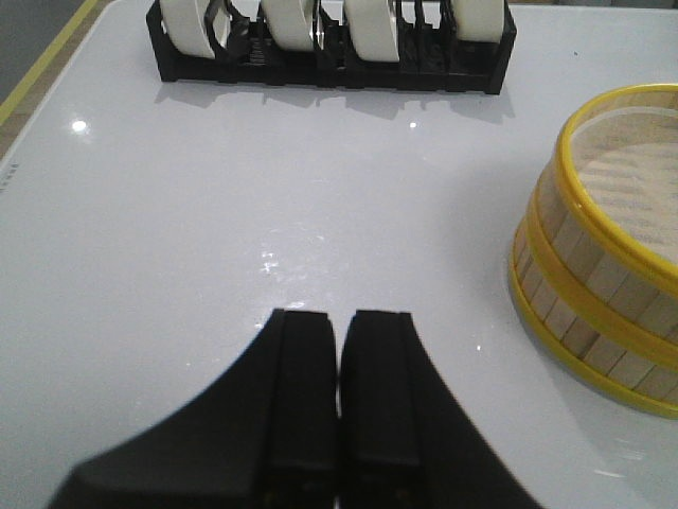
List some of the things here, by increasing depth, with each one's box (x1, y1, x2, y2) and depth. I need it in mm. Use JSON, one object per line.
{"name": "round wooden basket", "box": [510, 85, 678, 418], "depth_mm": 322}
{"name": "white plate", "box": [0, 0, 678, 509], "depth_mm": 468}
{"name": "black rack", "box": [146, 0, 517, 94], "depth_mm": 629}

